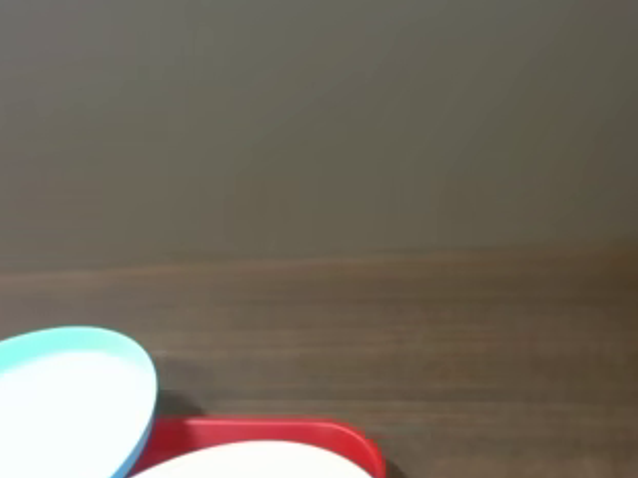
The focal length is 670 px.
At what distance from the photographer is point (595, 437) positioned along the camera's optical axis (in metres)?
0.35

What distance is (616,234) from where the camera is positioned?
1.861ft

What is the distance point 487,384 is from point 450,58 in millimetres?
266

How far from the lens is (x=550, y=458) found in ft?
1.13

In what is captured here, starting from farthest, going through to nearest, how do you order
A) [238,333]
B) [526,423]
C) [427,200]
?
[427,200] > [238,333] > [526,423]

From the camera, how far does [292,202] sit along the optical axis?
0.62 m

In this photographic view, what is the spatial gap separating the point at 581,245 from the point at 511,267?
0.07 metres

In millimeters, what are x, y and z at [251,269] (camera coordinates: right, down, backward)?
(-62, 30, -629)

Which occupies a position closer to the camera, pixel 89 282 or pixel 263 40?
pixel 263 40

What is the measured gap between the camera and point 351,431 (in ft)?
1.20

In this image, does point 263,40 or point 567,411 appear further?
point 263,40

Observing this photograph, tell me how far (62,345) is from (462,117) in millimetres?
354

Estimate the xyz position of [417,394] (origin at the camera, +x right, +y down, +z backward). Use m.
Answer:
(0.063, 0.099, -0.415)

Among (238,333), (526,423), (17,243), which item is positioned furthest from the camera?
(17,243)

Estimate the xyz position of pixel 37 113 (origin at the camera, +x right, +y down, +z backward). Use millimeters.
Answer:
(-258, -114, -636)

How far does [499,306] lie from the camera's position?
500mm

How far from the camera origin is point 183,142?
0.62 meters

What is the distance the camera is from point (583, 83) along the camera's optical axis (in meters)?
0.52

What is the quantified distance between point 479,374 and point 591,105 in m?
0.25

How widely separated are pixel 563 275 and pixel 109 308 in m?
0.39

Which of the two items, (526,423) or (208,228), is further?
(208,228)

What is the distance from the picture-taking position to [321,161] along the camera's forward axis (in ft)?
1.95

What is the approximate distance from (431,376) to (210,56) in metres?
0.33
